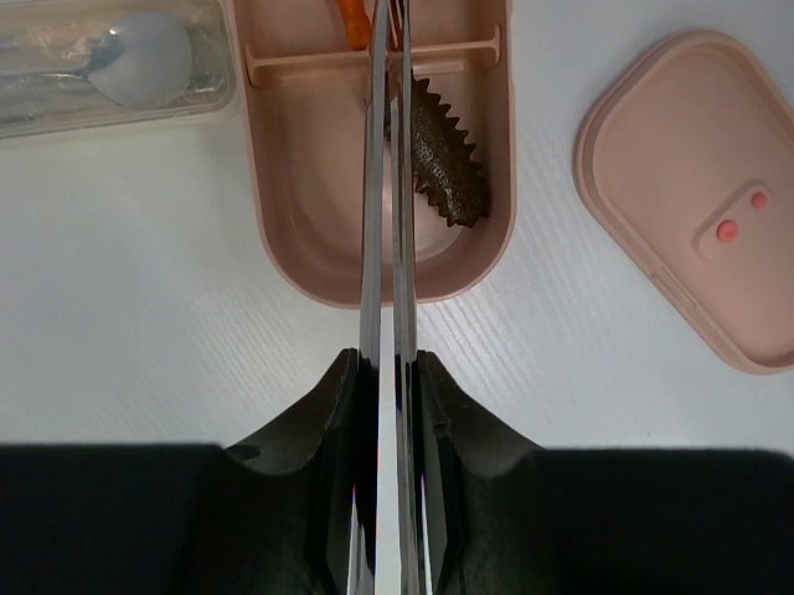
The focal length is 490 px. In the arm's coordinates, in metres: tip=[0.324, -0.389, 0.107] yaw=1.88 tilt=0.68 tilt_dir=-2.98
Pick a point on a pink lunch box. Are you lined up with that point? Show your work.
Pink lunch box: pixel (312, 260)
Spot straight below the gripper: (372, 304)
Error right in the picture ≈ -0.029 m
Error up in the picture ≈ 0.023 m
Picture right, in the arm's axes = (cos(yaw), sin(yaw)) = (cos(1.88), sin(1.88)) = (-0.304, 0.953)
Picture up, in the arm's axes = (-sin(yaw), cos(yaw)) = (-0.953, -0.304)
Move = error right × picture right + error up × picture up = -0.029 × (-0.304, 0.953) + 0.023 × (-0.953, -0.304) = (-0.013, -0.035) m
Goal = tip + move = (0.324, -0.389) + (-0.013, -0.035) = (0.311, -0.424) m
Length of the move = √((-0.013)² + (-0.035)²) = 0.037 m
Lined up (within 0.02 m)? 0.037 ≥ 0.02, so no
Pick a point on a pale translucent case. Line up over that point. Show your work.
Pale translucent case: pixel (113, 63)
Spot straight below the gripper: (372, 304)
Error right in the picture ≈ -0.105 m
Error up in the picture ≈ 0.103 m
Picture right, in the arm's axes = (cos(yaw), sin(yaw)) = (cos(1.88), sin(1.88)) = (-0.304, 0.953)
Picture up, in the arm's axes = (-sin(yaw), cos(yaw)) = (-0.953, -0.304)
Move = error right × picture right + error up × picture up = -0.105 × (-0.304, 0.953) + 0.103 × (-0.953, -0.304) = (-0.066, -0.131) m
Goal = tip + move = (0.324, -0.389) + (-0.066, -0.131) = (0.258, -0.520) m
Length of the move = √((-0.066)² + (-0.131)²) = 0.147 m
Already lined up (within 0.02 m)? 0.147 ≥ 0.02, so no
